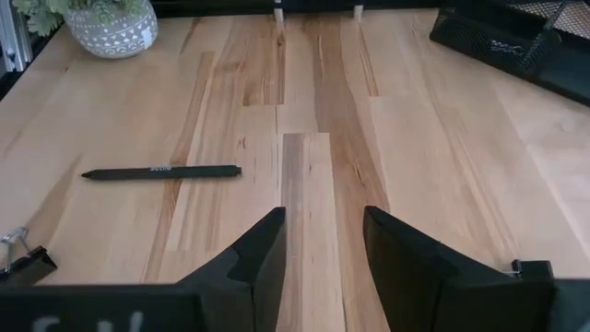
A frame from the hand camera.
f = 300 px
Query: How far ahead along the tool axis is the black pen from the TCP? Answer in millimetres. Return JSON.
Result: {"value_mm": 144}
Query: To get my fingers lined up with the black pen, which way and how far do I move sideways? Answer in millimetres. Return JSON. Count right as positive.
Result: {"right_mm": -137}
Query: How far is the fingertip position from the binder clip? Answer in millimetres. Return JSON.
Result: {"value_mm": 229}
